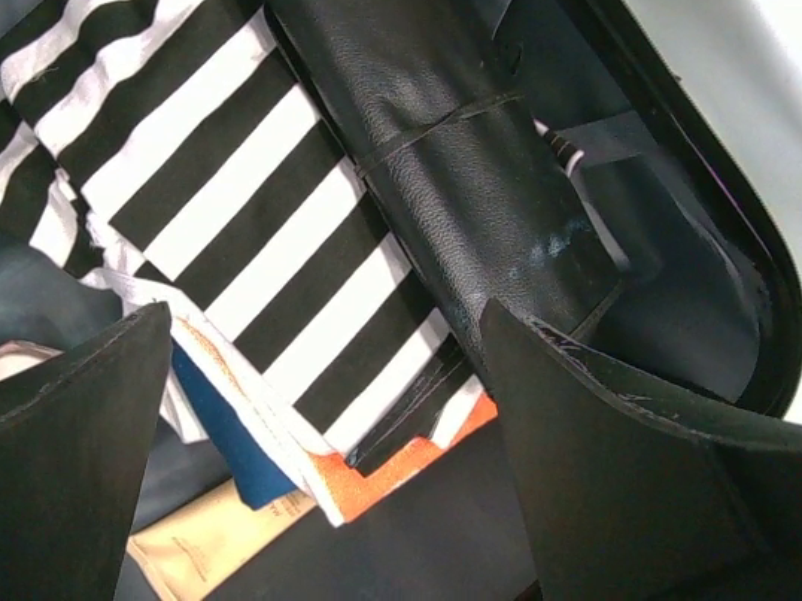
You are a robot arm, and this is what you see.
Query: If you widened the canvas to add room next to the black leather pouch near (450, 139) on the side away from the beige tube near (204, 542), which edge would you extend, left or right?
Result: right
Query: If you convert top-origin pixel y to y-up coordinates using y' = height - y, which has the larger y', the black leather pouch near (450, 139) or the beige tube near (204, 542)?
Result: the black leather pouch
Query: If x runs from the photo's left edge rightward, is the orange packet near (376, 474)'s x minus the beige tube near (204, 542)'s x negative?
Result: no
